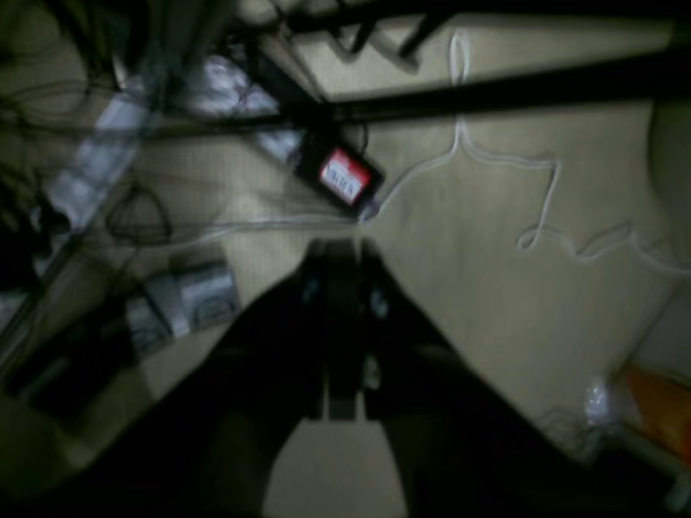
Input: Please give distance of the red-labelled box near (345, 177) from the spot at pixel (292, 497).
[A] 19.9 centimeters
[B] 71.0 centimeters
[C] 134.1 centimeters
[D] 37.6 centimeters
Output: B
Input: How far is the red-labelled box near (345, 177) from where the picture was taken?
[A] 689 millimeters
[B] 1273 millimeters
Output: A
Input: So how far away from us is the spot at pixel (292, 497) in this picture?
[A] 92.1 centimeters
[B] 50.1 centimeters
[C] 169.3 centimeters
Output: A
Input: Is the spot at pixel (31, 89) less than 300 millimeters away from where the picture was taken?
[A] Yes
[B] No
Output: B
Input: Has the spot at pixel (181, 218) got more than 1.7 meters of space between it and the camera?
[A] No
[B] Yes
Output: A
